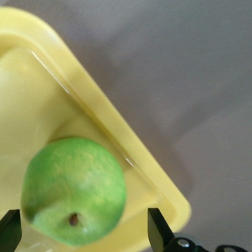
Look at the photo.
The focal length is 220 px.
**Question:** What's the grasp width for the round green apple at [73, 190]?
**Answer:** about 78mm

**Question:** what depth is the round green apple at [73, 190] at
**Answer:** about 140mm

